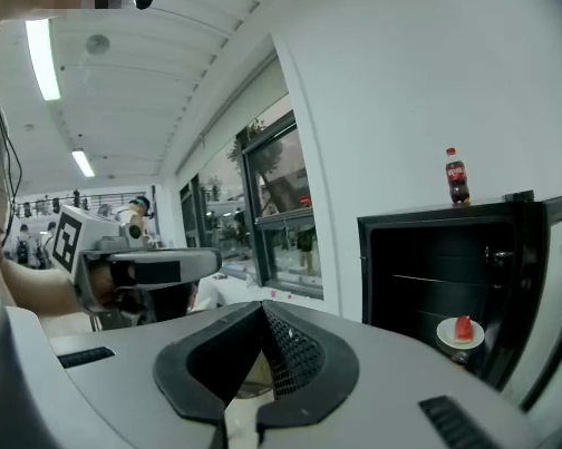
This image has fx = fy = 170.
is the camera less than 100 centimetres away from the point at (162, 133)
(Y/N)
N
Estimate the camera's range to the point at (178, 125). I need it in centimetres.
The point at (178, 125) sits about 219.2 centimetres away.
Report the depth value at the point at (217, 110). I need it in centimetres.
Close to 178.7 centimetres.
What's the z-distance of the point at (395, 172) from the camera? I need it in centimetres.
It's about 63.6 centimetres away.
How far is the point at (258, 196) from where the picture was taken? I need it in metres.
I'd estimate 1.675 metres.
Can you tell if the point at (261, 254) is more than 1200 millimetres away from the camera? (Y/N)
Y
